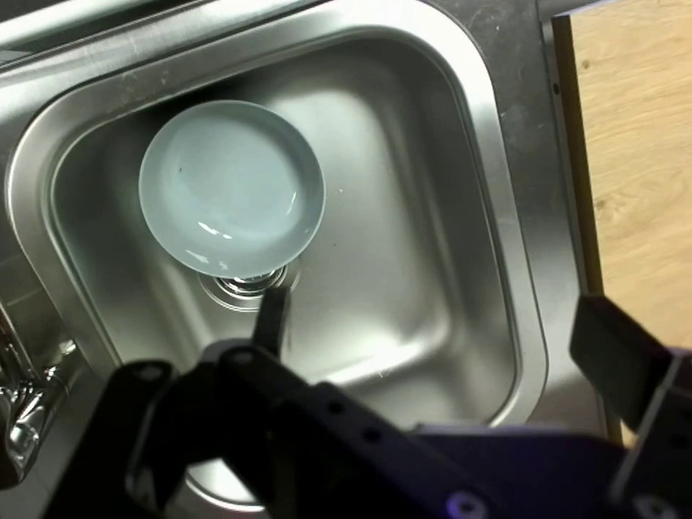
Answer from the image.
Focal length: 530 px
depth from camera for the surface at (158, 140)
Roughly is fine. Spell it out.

fifty centimetres

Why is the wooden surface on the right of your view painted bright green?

It isn't green; the wooden surface is a light, natural wood colour.

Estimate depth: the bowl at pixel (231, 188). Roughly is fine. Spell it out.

fifty-five centimetres

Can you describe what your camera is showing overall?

I'm looking down into a stainless steel sink with a pale, round bowl lying in it, partly over the drain. A shiny tap is at the left edge and a light wooden surface is at the right. Dark parts of my gripper cover much of the lower part of the view.

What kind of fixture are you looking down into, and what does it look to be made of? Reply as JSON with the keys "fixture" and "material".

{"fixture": "sink", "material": "stainless steel"}

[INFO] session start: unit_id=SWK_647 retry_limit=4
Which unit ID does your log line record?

SWK_647

